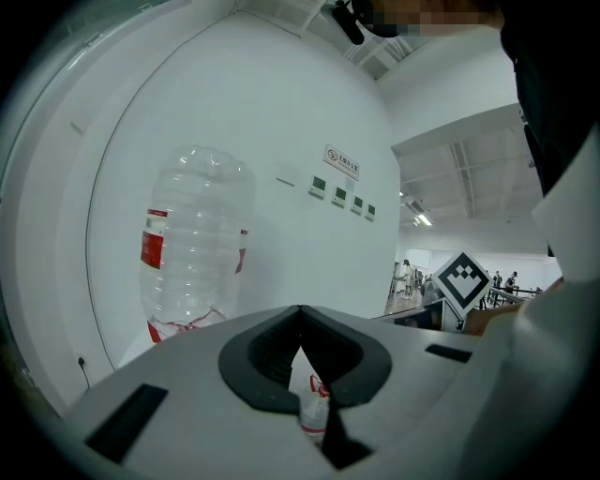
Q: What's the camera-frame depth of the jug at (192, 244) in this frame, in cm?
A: 20.7 centimetres
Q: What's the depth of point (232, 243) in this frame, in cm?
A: 27.0 centimetres
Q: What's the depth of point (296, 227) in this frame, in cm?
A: 57.6 centimetres
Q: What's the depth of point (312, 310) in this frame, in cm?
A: 9.6 centimetres
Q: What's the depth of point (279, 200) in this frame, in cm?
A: 54.8 centimetres
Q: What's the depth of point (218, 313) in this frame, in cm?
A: 33.8 centimetres
